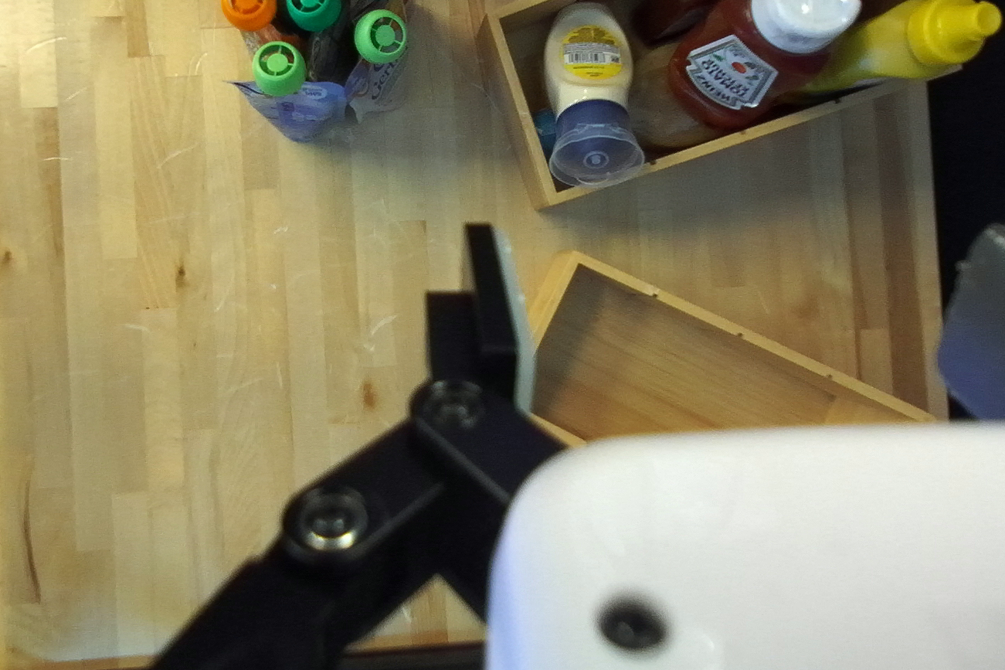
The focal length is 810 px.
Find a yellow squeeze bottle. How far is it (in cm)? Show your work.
Location: (911, 43)
Opposite edges: (891, 9), (903, 77)
Apparent span = √((903 - 891)² + (77 - 9)²) = 69 px
Actual span ≈ 4.1 cm
Distance from the camera = focal length × actual span / apparent span = 810 × 4.1 / 69 = 48.1 cm
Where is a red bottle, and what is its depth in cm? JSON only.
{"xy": [747, 58], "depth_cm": 49.7}
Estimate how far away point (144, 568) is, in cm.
62.6
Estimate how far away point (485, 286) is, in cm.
12.3
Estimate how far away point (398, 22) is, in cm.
49.4
